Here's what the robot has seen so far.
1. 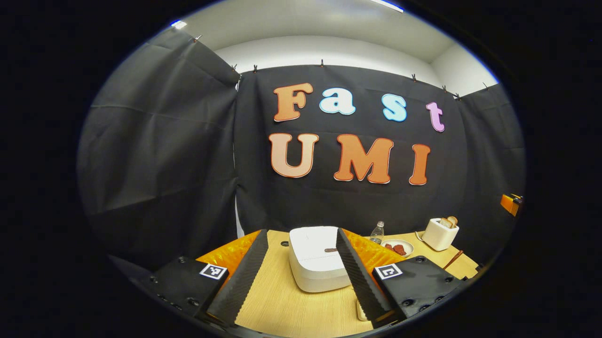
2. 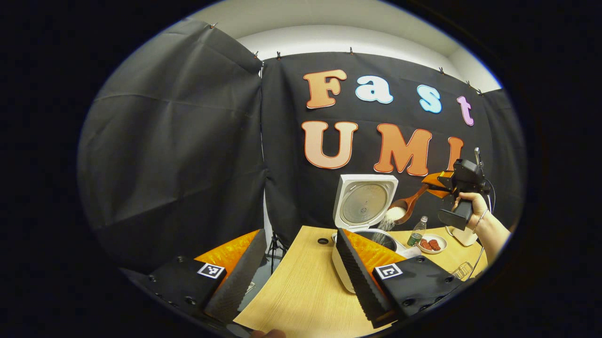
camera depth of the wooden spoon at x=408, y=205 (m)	0.350
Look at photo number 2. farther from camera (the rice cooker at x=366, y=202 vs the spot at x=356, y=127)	spot at x=356, y=127
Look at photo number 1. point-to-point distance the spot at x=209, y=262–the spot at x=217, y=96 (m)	1.070
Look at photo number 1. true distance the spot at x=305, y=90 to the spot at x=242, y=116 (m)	0.504
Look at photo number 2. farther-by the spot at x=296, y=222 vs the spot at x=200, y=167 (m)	0.571
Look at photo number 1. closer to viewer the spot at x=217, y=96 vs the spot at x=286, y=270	spot at x=286, y=270
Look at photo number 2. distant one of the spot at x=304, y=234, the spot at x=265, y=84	spot at x=265, y=84
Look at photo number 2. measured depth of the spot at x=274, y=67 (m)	0.883
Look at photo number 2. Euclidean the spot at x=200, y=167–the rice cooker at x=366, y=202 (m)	0.672
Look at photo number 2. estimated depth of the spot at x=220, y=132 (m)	0.625
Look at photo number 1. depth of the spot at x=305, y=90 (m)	0.907
